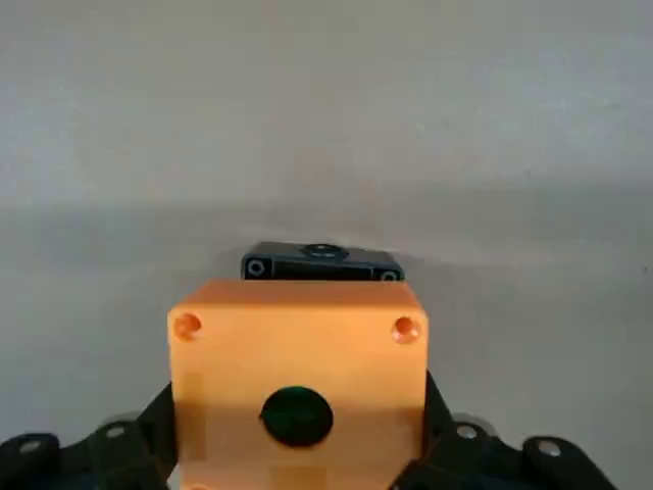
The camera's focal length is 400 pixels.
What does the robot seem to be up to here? It's hard to be sure, but the gripper may be reaching toward or holding the orange box.
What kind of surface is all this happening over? It's a plain, pale grey surface with a soft shadow across it.
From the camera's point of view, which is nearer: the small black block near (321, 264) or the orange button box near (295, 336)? Of the small black block near (321, 264) and the orange button box near (295, 336), the shallower in depth is the orange button box.
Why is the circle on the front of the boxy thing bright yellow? It's actually dark green.
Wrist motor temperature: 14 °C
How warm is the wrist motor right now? The wrist motor is at 14 °C.
